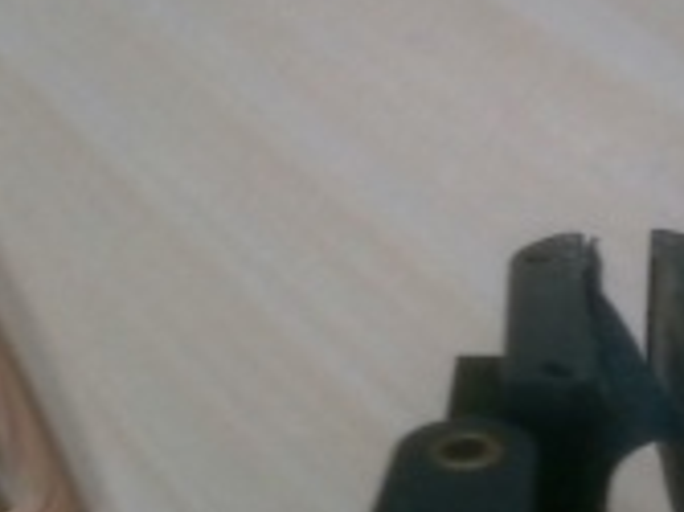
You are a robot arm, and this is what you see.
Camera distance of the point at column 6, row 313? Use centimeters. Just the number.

26.7

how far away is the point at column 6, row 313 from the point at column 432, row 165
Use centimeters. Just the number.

12.6

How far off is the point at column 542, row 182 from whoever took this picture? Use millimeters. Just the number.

209

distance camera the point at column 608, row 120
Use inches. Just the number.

8.1

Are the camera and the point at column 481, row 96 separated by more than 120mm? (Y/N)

Y

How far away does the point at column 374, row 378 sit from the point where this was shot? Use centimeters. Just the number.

21.4

